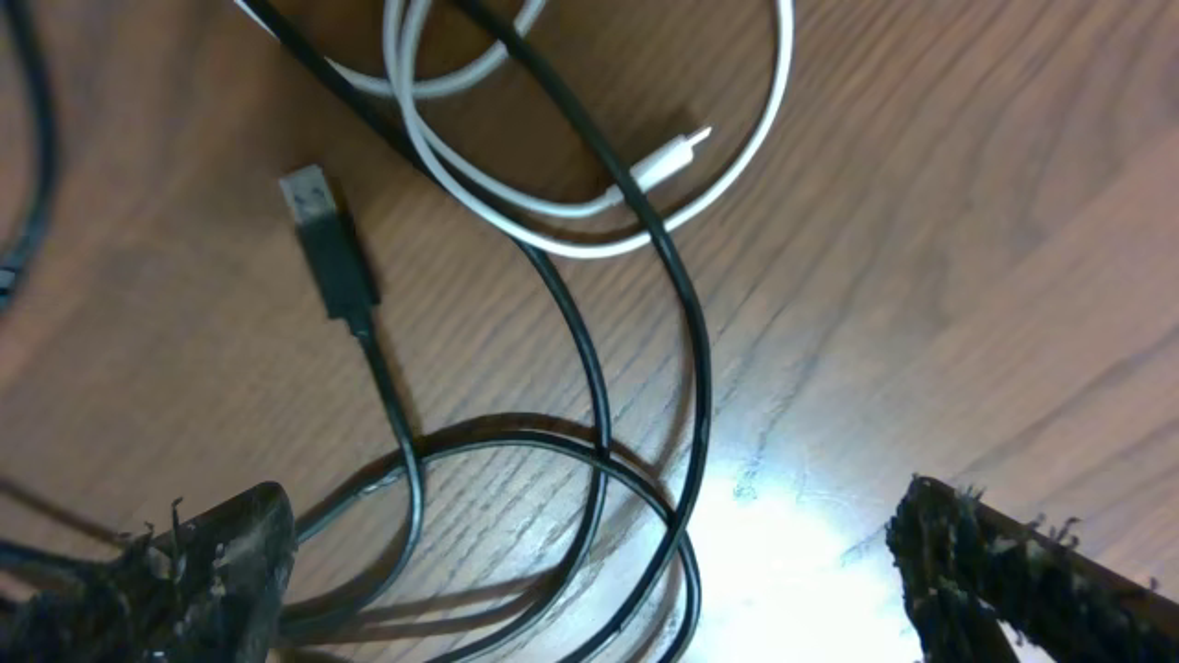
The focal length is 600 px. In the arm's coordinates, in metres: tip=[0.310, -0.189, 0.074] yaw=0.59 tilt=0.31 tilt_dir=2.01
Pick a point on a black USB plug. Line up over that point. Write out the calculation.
Black USB plug: at (325, 227)
Where the gripper would land: (571, 415)
Offset right in the image ≈ -0.065 m
Offset up in the image ≈ 0.053 m
Image right, in the arm's axes = (cos(yaw), sin(yaw)) = (cos(0.59), sin(0.59)) = (0.831, 0.556)
Image up, in the arm's axes = (-sin(yaw), cos(yaw)) = (-0.556, 0.831)
Move = offset right · image right + offset up · image up = -0.065 · (0.831, 0.556) + 0.053 · (-0.556, 0.831) = (-0.083, 0.008) m
Target = tip + move = (0.310, -0.189) + (-0.083, 0.008) = (0.227, -0.181) m
Length of the move = √((-0.083)² + 0.008²) = 0.083 m
Already lined up (within 0.02 m)? 0.083 ≥ 0.02, so no
